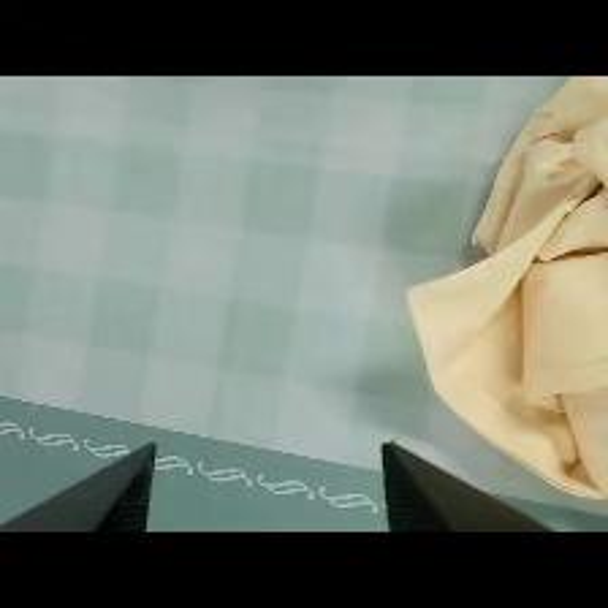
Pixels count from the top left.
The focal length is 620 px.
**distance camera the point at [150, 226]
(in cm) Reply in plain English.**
The camera is 37 centimeters from the point at [150, 226].

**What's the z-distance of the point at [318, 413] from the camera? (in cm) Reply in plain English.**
Depth: 35 centimeters.

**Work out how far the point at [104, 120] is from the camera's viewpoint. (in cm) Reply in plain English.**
It's roughly 37 centimeters from the lens.

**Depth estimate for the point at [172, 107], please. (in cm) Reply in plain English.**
Close to 37 centimeters.

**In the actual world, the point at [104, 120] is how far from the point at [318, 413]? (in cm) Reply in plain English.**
The distance is about 22 centimeters.

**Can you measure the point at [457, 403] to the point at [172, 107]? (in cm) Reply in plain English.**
Close to 23 centimeters.

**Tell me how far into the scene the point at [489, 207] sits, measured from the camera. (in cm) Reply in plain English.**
Roughly 33 centimeters from the viewpoint.

